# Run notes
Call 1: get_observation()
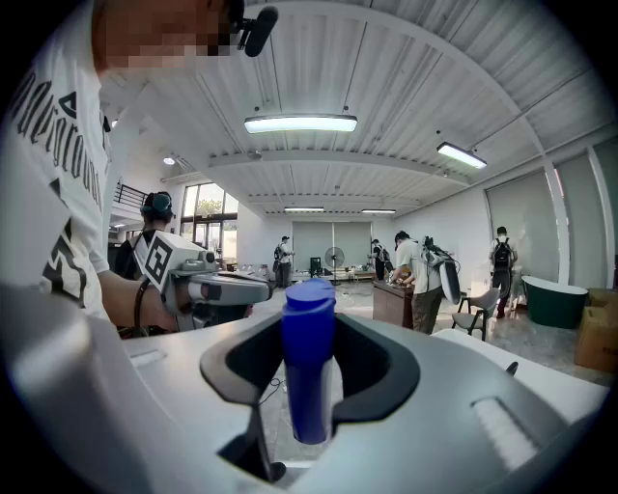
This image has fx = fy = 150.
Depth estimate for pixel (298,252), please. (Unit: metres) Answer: 5.75
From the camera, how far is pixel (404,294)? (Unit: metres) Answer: 1.51
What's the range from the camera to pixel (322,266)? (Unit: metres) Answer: 5.66
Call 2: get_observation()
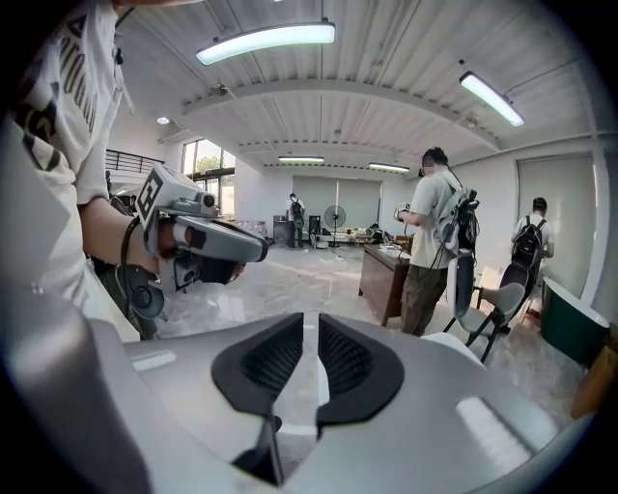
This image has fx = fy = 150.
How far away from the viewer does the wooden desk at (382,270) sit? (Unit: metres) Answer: 1.40
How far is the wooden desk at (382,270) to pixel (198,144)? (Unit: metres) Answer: 8.90
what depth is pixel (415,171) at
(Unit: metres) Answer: 3.82
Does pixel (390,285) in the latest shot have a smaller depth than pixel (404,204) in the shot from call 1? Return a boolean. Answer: true
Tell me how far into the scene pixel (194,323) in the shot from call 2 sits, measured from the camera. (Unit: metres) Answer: 1.20
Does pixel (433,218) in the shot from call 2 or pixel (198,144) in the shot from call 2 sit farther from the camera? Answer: pixel (198,144) in the shot from call 2
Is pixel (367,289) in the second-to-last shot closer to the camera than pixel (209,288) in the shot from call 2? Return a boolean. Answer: false
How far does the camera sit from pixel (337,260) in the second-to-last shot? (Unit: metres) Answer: 5.59
